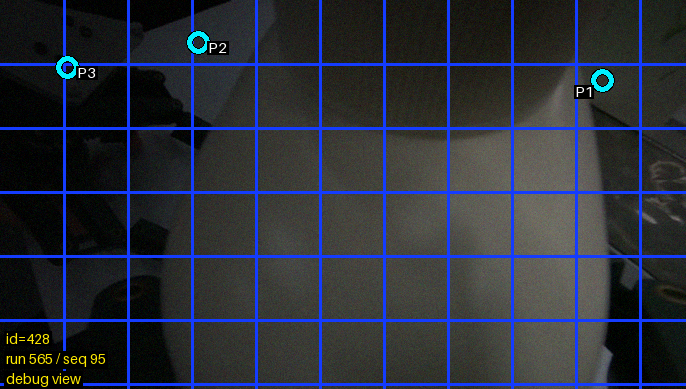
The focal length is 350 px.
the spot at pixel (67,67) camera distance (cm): 15.2
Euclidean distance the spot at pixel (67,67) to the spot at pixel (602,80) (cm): 25.6
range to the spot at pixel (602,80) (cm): 18.0
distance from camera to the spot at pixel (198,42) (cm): 35.8
